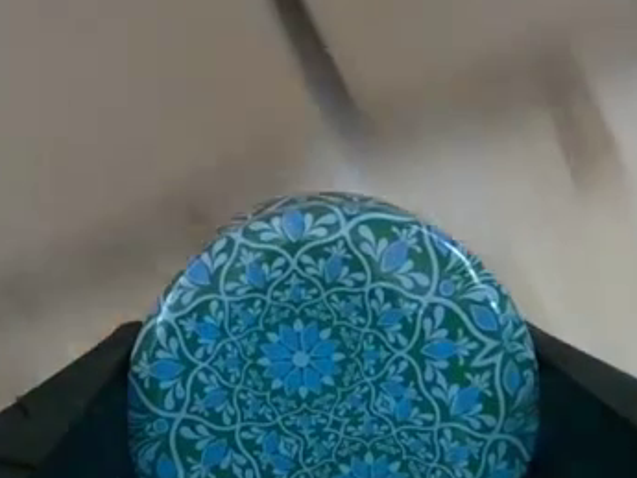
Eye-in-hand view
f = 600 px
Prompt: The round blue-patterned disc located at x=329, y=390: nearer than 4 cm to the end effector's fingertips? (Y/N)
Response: Y.

